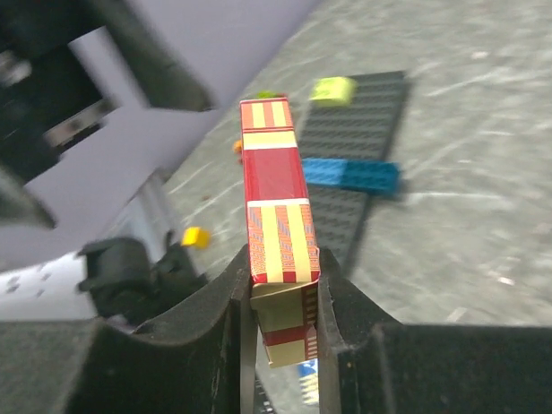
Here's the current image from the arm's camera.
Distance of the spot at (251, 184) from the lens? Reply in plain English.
5.3 inches or so.
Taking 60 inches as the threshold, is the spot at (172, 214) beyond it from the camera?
no
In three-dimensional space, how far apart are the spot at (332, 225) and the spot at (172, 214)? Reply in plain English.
It's about 13.0 inches.
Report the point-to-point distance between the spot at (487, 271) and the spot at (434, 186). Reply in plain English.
Close to 4.1 inches.
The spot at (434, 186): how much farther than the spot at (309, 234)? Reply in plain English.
It's 10.7 inches farther away.
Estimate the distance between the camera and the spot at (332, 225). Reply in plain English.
Estimated at 16.9 inches.
